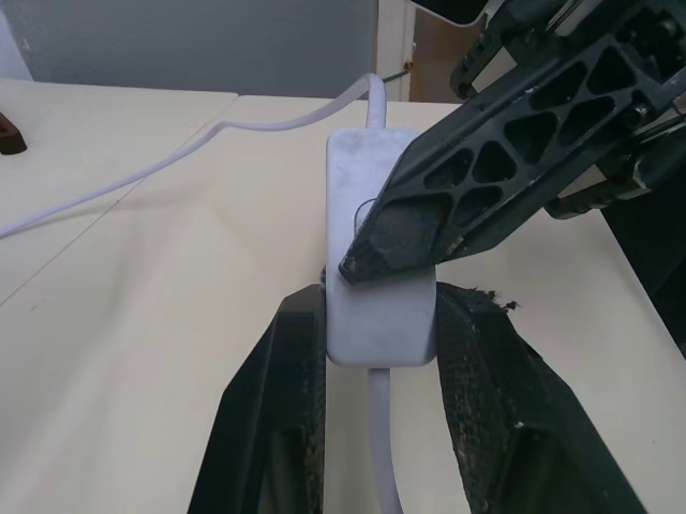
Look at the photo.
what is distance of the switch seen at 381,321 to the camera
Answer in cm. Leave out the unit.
8.9
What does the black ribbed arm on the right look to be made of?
Hard black plastic or metal
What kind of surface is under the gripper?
It's a smooth, off-white tabletop with a visible seam.
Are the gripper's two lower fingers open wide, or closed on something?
Closed on something
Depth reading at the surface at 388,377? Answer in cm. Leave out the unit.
9.4
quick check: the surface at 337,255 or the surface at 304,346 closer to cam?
surface at 304,346
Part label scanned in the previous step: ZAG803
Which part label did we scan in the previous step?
ZAG803
